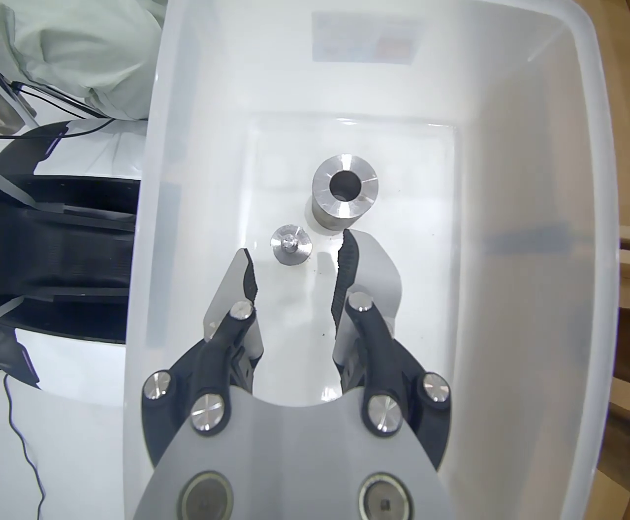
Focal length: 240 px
depth check: the spot at pixel (450, 219) beyond the spot at pixel (247, 43)? Yes
Is the spot at pixel (359, 131) nearer to the camera than the spot at pixel (96, 382), or the other way round? The spot at pixel (359, 131)
Which object, the spot at pixel (88, 50) or the spot at pixel (105, 130), has more distance to the camera? The spot at pixel (105, 130)
Measure the straight-line distance from the spot at pixel (105, 130) to the spot at pixel (88, 50). (in inches) No need to be exact. About 7 in
Estimate the distance between the camera and the spot at pixel (512, 110). (in inches) No need to be exact. About 5 in
